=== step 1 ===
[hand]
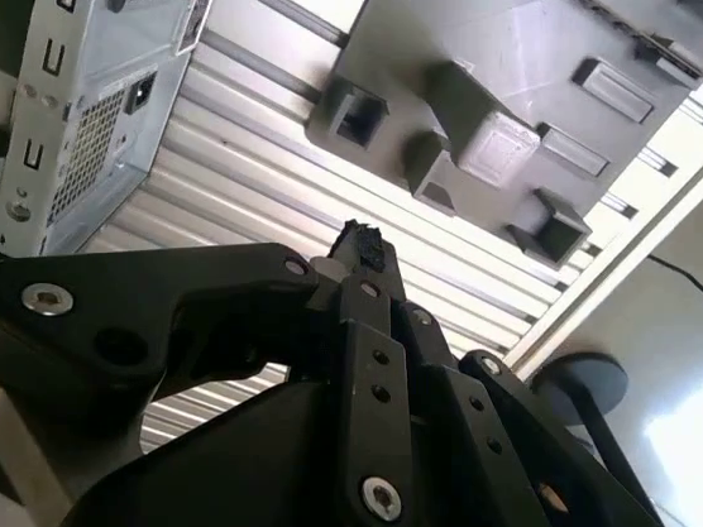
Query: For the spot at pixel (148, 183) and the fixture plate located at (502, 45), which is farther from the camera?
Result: The spot at pixel (148, 183).
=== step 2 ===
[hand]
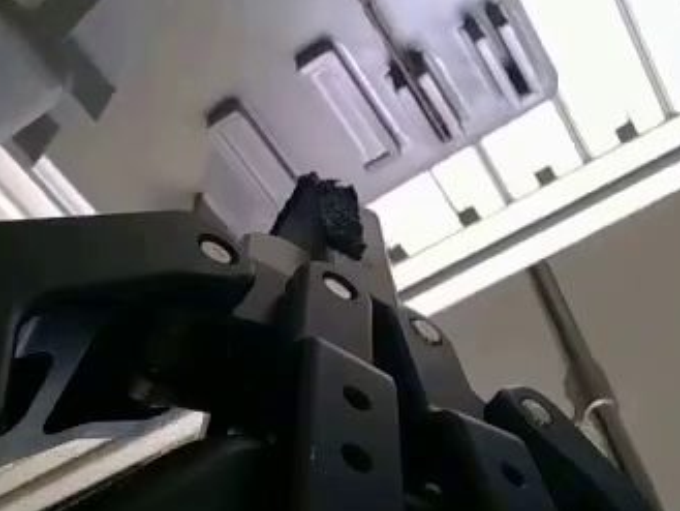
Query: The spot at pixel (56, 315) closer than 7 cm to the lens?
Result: No.
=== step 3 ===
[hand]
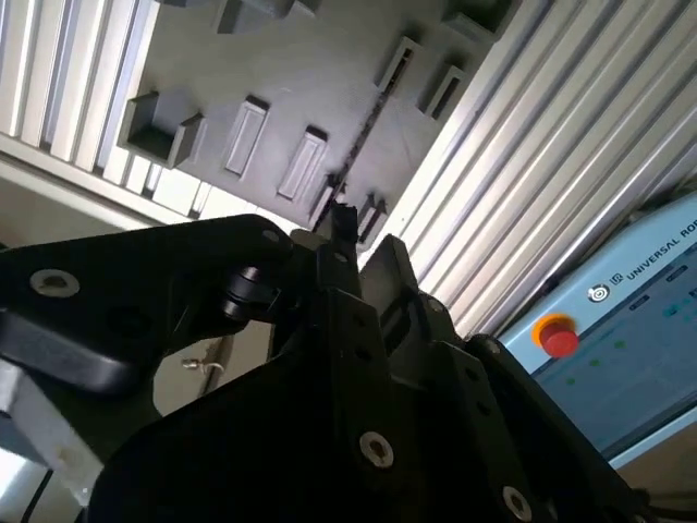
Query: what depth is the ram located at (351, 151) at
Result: 32.2 cm.
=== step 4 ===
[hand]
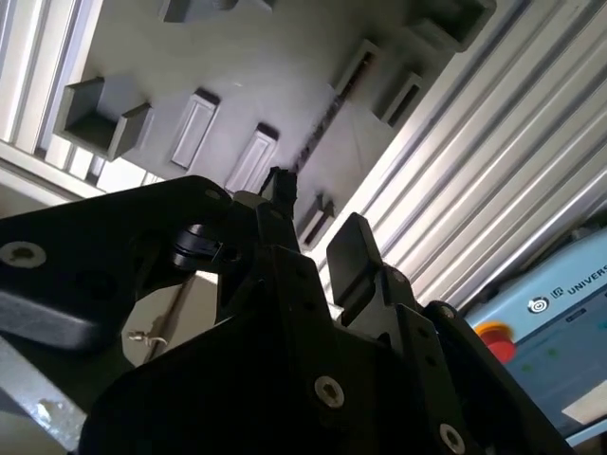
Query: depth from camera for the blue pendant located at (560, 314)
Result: 32.1 cm.
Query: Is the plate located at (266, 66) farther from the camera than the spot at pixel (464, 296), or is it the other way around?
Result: The spot at pixel (464, 296).
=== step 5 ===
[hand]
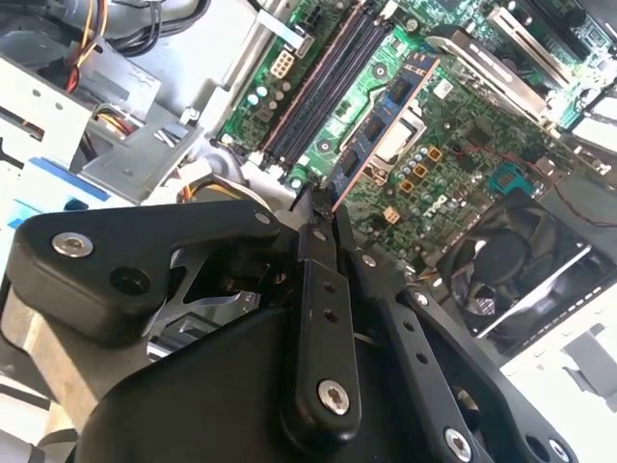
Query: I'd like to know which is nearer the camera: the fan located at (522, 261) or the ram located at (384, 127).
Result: The ram.
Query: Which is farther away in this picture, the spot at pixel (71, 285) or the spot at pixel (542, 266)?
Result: The spot at pixel (542, 266).
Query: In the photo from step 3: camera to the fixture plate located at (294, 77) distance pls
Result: 29.8 cm.
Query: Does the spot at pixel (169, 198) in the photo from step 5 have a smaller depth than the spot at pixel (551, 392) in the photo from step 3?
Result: Yes.
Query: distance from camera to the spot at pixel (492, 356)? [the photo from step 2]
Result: 144.3 cm.
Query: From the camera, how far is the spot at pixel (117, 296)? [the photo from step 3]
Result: 7.2 cm.
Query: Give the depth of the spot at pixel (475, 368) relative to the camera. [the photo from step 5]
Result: 9.2 cm.
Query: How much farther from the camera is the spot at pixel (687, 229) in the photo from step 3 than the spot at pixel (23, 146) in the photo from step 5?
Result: 14.2 cm.
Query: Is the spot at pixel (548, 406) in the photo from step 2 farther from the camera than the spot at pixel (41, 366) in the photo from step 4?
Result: Yes.
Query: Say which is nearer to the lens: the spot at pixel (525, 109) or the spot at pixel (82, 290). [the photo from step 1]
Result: The spot at pixel (82, 290).
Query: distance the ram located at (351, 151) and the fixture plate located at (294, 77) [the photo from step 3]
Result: 6.5 cm.
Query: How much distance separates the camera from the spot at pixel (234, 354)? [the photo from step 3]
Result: 54.5 cm.
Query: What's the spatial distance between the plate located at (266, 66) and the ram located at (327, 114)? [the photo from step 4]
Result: 5.1 cm.
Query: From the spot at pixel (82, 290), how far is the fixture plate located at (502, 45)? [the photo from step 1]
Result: 31.2 cm.
